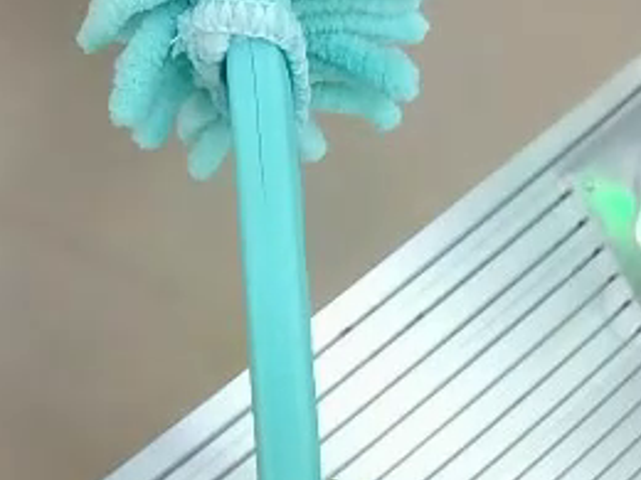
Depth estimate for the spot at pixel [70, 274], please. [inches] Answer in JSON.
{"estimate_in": 19.1}
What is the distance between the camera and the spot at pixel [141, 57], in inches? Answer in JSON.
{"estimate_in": 5.7}
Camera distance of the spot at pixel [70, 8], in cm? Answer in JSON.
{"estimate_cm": 46.8}
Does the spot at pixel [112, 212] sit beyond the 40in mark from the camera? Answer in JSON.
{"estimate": false}
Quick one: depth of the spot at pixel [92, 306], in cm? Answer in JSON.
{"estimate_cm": 49.0}
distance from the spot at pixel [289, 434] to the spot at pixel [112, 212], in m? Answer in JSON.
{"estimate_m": 0.380}
